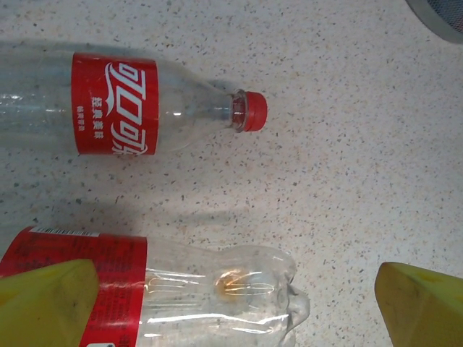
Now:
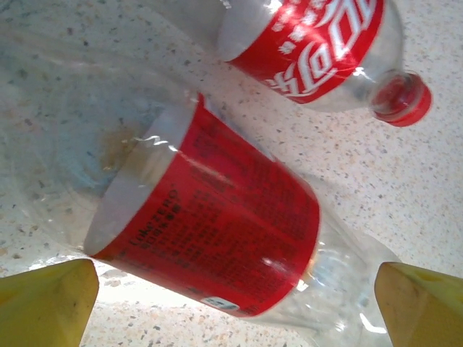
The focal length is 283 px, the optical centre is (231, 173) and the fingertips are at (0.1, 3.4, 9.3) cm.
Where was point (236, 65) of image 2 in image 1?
[87, 153]
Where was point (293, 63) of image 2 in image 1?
[112, 139]
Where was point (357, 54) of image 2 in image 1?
[151, 114]
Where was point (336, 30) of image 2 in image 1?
[123, 109]
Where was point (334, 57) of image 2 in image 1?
[136, 124]
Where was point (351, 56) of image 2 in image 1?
[147, 117]
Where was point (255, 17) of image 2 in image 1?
[66, 128]
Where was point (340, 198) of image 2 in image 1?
[251, 201]
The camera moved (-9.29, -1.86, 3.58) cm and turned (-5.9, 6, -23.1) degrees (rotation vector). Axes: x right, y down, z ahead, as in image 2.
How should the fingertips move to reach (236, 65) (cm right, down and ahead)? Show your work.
Same point in image 1: (87, 153)
Lens distortion: small
Corrected for the turn = (87, 153) rotated by (5.9, -6, 23.1) degrees = (72, 56)
Disparity in x = 72 - 236 = -164 px
Pixels from centre = 72 - 231 = -159 px
Depth = (focal length × move right - pixels from centre × move ahead) / disparity = (283 × (-9.29) - (-159) × 3.58) / (-164) = (-2629.07 - (-569.22)) / (-164) = -2059.85 / (-164) = 12.6 cm
Right of the camera = (x - centre x) × depth / focal length = (236 - 231) × 12.6 / 283 = 0.2 cm
Down from the camera = (y - centre y) × depth / focal length = (65 - 173) × 12.6 / 283 = -4.8 cm
Offset = (right, down, depth) - fingertips = (0.2, -4.8, 12.6) - (0.1, 3.4, 9.3) = (0.1, -8.2, 3.3) cm
Between the fingers? no
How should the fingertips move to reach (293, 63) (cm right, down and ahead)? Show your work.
Same point in image 1: (112, 139)
Lens distortion: small
Corrected for the turn = (112, 139) rotated by (5.9, -6, 23.1) degrees = (104, 53)
Disparity in x = 104 - 293 = -189 px
Pixels from centre = 104 - 231 = -127 px
Depth = (focal length × move right - pixels from centre × move ahead) / disparity = (283 × (-9.29) - (-127) × 3.58) / (-189) = (-2629.07 - (-454.66)) / (-189) = -2174.41 / (-189) = 11.5 cm
Right of the camera = (x - centre x) × depth / focal length = (293 - 231) × 11.5 / 283 = 2.5 cm
Down from the camera = (y - centre y) × depth / focal length = (63 - 173) × 11.5 / 283 = -4.5 cm
Offset = (right, down, depth) - fingertips = (2.5, -4.5, 11.5) - (0.1, 3.4, 9.3) = (2.4, -7.9, 2.2) cm
Between the fingers? no
